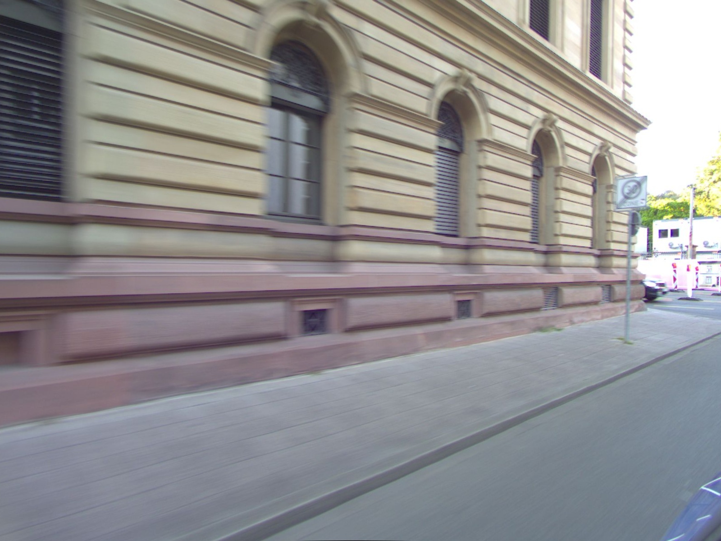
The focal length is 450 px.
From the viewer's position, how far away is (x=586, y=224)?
452 inches

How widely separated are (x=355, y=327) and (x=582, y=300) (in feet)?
24.1

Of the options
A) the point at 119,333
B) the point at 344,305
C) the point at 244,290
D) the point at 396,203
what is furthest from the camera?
the point at 396,203

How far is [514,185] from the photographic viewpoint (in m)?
9.25

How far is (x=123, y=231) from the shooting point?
4.32 metres

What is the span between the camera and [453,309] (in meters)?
7.68

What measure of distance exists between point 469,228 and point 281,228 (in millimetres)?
4295

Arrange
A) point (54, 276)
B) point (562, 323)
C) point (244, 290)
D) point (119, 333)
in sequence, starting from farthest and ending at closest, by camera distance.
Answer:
1. point (562, 323)
2. point (244, 290)
3. point (119, 333)
4. point (54, 276)

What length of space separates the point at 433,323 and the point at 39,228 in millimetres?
5360

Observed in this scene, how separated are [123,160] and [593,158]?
1231cm

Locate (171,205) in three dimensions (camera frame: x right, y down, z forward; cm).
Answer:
(-200, -67, 472)

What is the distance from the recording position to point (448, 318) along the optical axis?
25.0 feet

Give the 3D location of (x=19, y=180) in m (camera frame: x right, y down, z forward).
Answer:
(-3.33, -0.85, 4.32)

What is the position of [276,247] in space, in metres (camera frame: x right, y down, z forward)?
(-1.10, -0.29, 5.86)

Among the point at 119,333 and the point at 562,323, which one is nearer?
the point at 119,333

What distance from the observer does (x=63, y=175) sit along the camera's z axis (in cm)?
445

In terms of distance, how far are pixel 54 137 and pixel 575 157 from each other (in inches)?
422

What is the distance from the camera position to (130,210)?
432 cm

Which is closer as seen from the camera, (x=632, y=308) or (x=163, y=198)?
(x=163, y=198)

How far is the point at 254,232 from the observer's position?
5285mm

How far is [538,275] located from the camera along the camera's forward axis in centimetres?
948

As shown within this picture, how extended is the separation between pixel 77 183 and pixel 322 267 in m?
3.06
